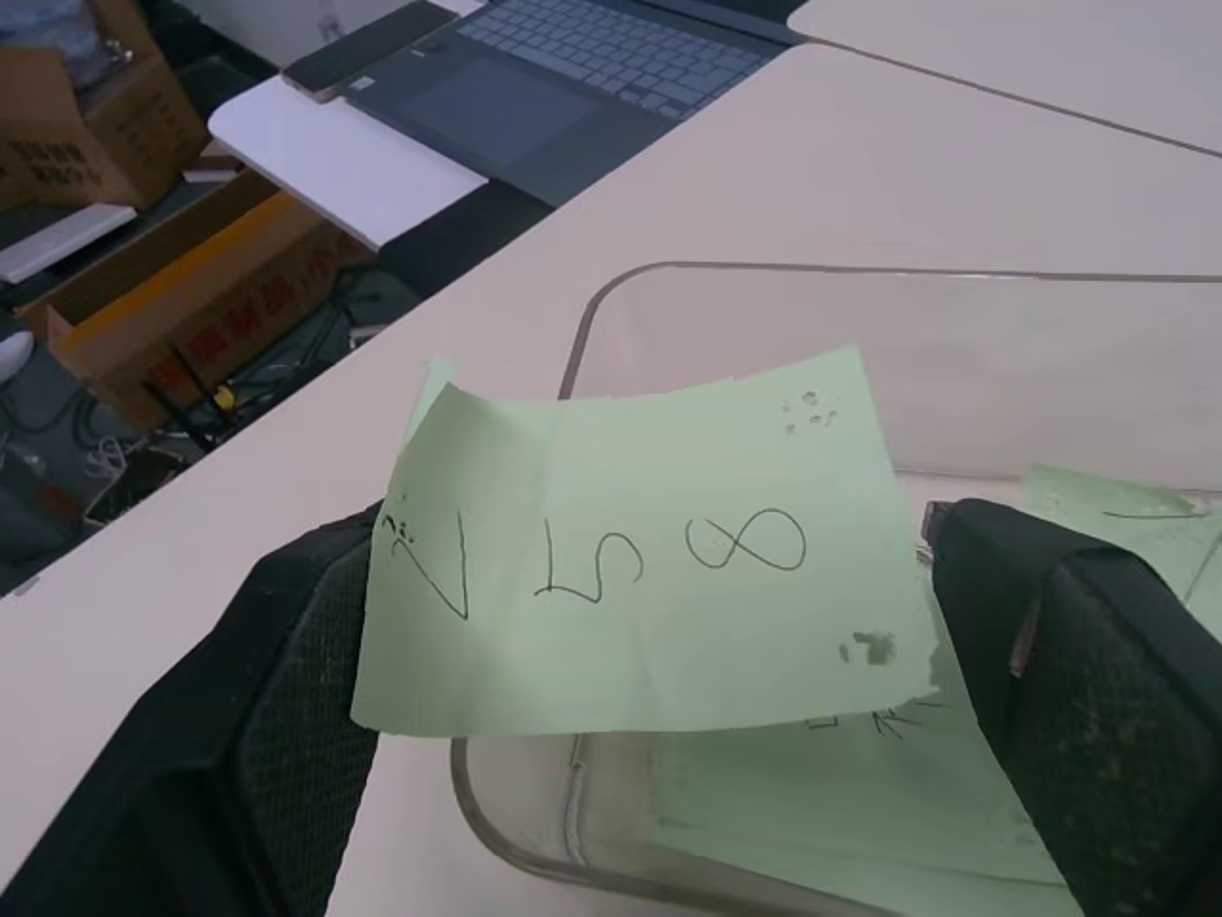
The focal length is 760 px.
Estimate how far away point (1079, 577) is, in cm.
6.9
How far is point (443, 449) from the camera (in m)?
0.098
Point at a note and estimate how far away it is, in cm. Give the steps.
Location: (684, 558)
Endpoints: (370, 577), (912, 527)
Span in pixels = √((912 - 370)² + (577 - 527)²) = 544 px
Physical span ≈ 6.2 cm
Distance = focal length · physical span / span in pixels = 760 · 6.2 / 544 = 8.7 cm
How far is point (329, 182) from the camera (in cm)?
52.1
